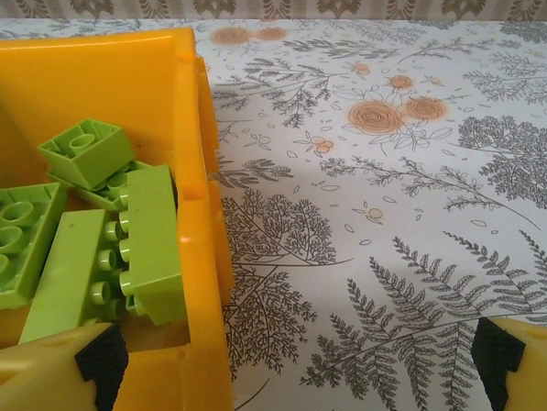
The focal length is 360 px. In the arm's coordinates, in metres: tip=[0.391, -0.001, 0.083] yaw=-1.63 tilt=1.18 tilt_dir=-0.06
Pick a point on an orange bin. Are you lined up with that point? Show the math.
Orange bin: at (141, 82)
Going straight down, the gripper lands at: (300, 404)
Error right in the picture ≈ -0.085 m
Error up in the picture ≈ 0.144 m
Picture right, in the arm's axes = (cos(yaw), sin(yaw)) = (cos(-1.63), sin(-1.63)) = (-0.059, -0.998)
Picture up, in the arm's axes = (-sin(yaw), cos(yaw)) = (0.998, -0.059)
Move = error right * picture right + error up * picture up = -0.085 * (-0.059, -0.998) + 0.144 * (0.998, -0.059) = (0.149, 0.076) m
Goal = tip + move = (0.391, -0.001) + (0.149, 0.076) = (0.540, 0.075) m
Distance to move = sqrt(0.149^2 + 0.076^2) = 0.167 m
Lined up (within 0.02 m)? 0.167 >= 0.02, so no
